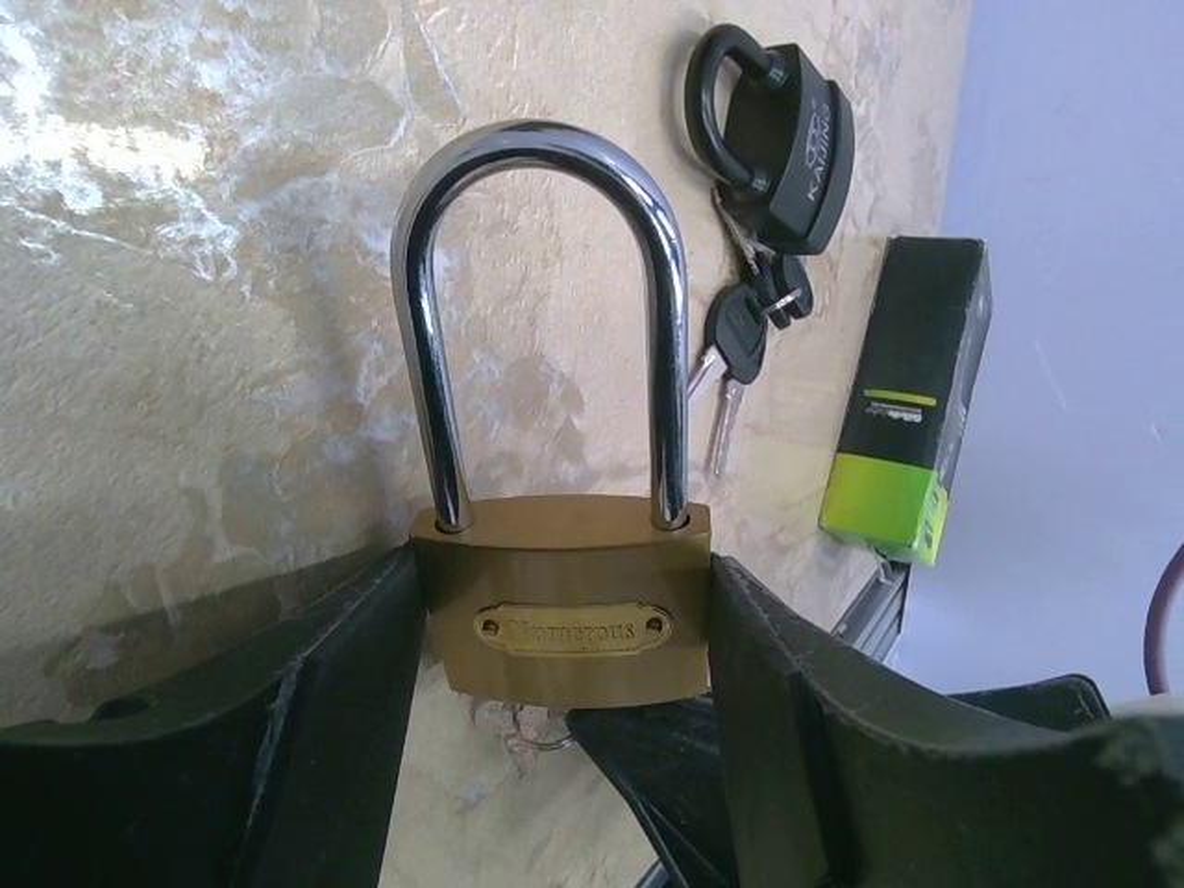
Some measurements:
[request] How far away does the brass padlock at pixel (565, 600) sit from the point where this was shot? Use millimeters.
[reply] Roughly 135mm from the viewpoint.
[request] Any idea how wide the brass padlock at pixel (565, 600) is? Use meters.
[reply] The brass padlock at pixel (565, 600): about 0.046m.
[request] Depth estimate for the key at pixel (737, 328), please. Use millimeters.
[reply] Looks like 252mm.
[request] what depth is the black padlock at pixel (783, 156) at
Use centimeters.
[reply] 22.3cm, roughly.
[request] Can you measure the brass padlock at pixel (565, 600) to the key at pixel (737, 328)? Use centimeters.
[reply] Close to 14.7cm.
